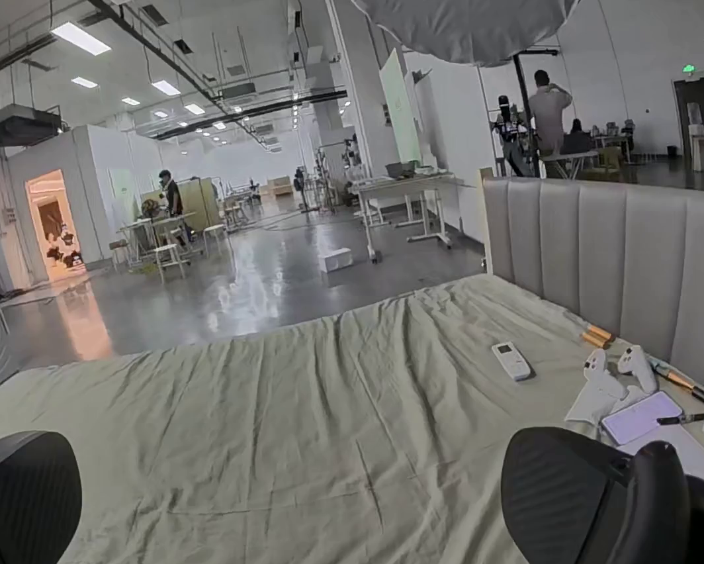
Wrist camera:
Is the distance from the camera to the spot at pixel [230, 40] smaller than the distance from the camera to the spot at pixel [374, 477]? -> No
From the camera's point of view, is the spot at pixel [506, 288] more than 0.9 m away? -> Yes
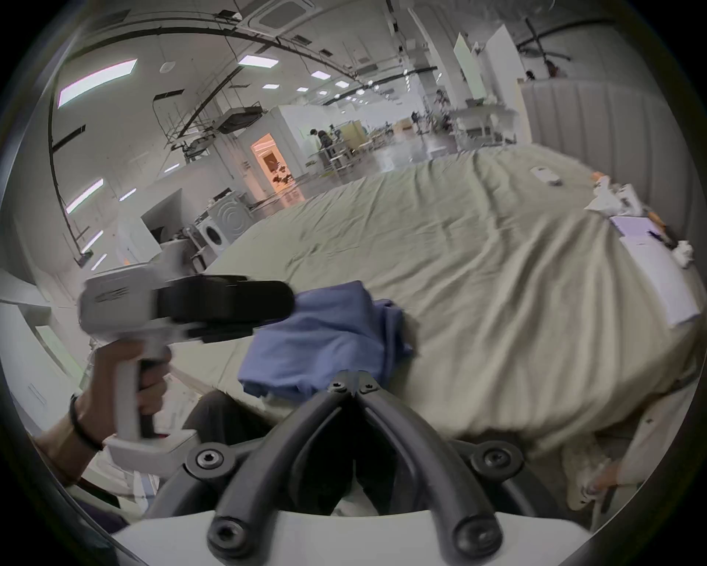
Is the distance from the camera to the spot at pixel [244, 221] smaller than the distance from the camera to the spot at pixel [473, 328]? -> No
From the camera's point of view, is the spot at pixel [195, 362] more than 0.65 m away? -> No
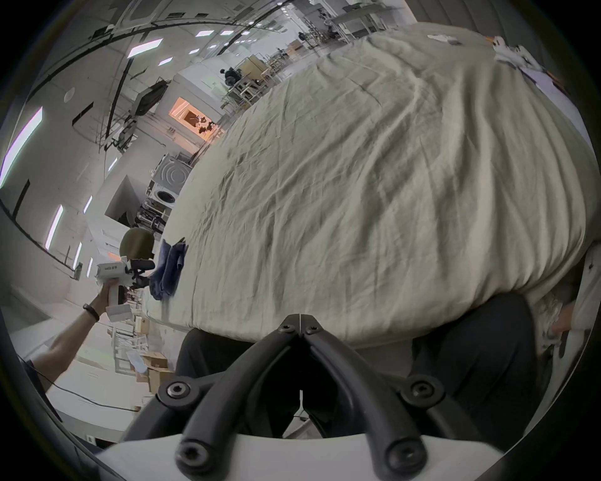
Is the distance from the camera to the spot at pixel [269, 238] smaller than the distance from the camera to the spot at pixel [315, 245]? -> No
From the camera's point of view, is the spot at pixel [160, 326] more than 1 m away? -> Yes
